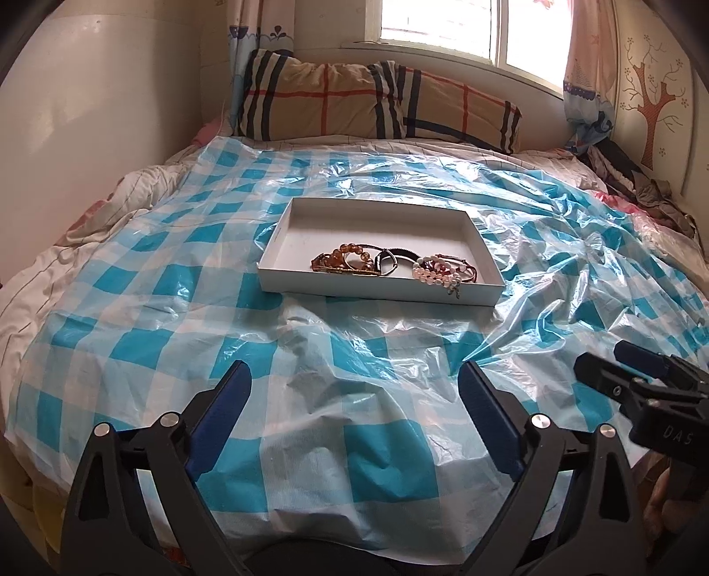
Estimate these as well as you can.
### Guess how far pixel (543, 287) is from the lens. Answer in a sentence.
Pixel (543, 287) has a depth from the camera of 11.9 inches.

### Distance of pixel (337, 354) from the lens? Answer in a sentence.
The depth of pixel (337, 354) is 8.6 inches.

### Can you tell if pixel (398, 231) is more than 20 inches away from the camera? Return a boolean.
false

### What distance separates pixel (553, 291) from the camera? Answer in a sentence.
Pixel (553, 291) has a depth from the camera of 11.6 inches.

### What's the depth to pixel (503, 107)? Answer in a sentence.
Pixel (503, 107) has a depth from the camera of 34.0 inches.

